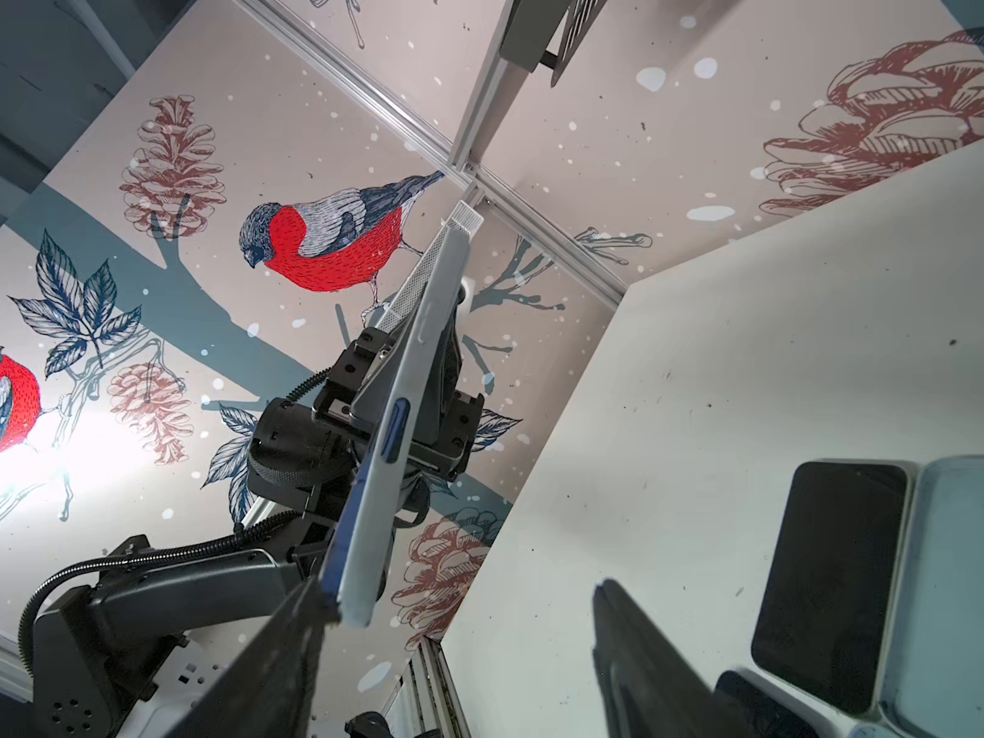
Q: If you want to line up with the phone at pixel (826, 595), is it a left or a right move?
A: right
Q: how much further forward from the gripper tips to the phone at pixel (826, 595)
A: 11.4 cm
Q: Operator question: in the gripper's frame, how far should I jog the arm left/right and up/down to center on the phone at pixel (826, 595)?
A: right 24.3 cm and down 16.2 cm
